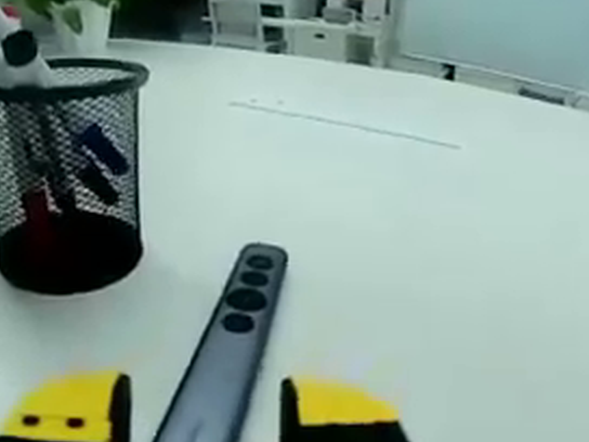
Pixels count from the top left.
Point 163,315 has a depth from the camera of 19.2 cm.
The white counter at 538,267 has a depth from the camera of 26.3 cm.
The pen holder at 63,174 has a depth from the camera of 16.8 cm.
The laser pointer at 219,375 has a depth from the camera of 15.1 cm.
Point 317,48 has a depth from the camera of 312.9 cm.
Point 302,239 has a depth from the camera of 27.1 cm.
